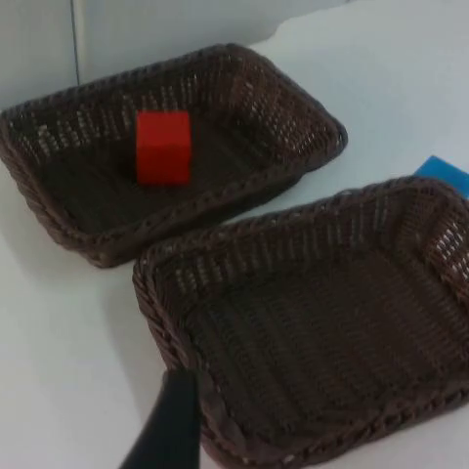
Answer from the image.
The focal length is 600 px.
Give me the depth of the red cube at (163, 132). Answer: 54.1 cm
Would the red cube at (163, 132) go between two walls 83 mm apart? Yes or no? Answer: yes
